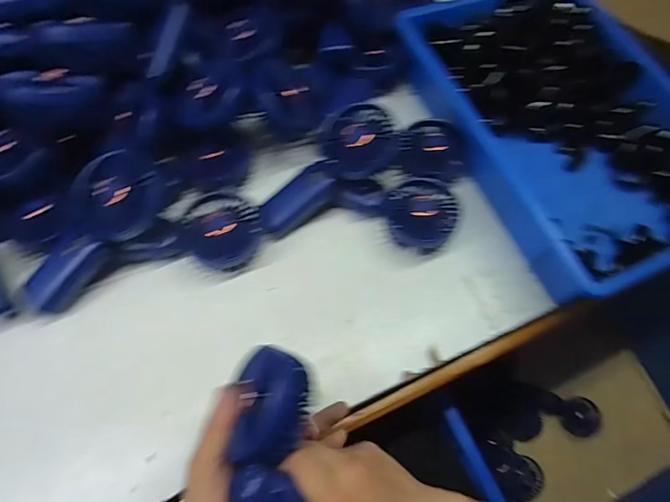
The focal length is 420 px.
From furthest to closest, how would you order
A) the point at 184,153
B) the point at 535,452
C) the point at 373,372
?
the point at 535,452 > the point at 184,153 > the point at 373,372

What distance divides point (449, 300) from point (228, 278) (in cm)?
24.9

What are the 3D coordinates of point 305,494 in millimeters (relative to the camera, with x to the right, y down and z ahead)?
(-20, 171, 283)

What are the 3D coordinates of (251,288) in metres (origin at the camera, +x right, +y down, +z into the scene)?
(-0.091, 0.043, 0.468)

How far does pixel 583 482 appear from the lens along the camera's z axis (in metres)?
0.95

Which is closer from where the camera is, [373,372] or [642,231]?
[373,372]

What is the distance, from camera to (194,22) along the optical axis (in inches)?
20.43

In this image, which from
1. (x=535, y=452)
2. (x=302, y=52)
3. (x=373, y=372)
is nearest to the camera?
(x=373, y=372)

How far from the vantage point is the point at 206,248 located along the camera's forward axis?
1.528 feet

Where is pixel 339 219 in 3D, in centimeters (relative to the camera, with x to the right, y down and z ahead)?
(0.6, -3.5, 49.9)

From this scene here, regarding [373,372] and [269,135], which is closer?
[373,372]

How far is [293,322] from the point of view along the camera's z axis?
46.0 cm

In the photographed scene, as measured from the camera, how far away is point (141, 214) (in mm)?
418

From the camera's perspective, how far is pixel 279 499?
0.911 ft

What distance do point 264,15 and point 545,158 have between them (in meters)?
0.41

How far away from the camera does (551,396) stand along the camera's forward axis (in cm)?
99.1

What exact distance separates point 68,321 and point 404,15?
1.809 ft

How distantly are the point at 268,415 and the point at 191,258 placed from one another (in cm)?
22.3

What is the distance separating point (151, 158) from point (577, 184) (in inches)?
21.34

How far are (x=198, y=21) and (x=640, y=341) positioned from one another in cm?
122.0

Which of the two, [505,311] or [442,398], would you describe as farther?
[442,398]

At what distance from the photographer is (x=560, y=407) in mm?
992

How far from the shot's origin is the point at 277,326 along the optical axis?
458 millimetres
